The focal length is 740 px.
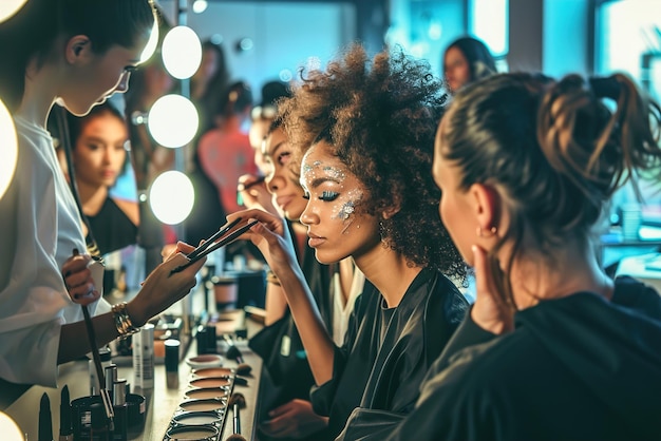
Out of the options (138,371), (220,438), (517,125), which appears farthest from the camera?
(138,371)

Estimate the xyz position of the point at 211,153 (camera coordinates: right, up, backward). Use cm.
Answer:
(-72, 40, -447)

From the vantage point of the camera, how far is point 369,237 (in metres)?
1.38

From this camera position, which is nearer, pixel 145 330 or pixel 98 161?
pixel 145 330

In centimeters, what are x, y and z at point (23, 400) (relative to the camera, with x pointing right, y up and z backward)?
(-59, -34, -141)

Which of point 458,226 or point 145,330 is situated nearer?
point 458,226

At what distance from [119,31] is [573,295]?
1.04m

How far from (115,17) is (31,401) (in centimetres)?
76

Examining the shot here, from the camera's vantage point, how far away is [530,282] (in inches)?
35.0

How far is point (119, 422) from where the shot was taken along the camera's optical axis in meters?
1.33

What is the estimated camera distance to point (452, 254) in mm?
1338

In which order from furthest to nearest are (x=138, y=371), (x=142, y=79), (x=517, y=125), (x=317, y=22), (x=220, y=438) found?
(x=317, y=22) > (x=142, y=79) > (x=138, y=371) > (x=220, y=438) > (x=517, y=125)

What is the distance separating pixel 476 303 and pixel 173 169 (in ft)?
5.10

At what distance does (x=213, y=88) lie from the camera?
5008mm

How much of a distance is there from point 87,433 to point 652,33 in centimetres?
251

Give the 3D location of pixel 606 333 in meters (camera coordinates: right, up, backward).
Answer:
(0.31, -0.13, -0.84)

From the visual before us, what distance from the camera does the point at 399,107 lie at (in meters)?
1.31

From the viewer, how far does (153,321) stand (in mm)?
2137

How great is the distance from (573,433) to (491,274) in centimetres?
21

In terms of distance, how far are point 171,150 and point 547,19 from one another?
64.9 inches

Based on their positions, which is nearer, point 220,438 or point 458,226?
point 458,226

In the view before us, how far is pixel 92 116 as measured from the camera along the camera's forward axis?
2732 millimetres

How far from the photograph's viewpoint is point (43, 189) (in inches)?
55.1
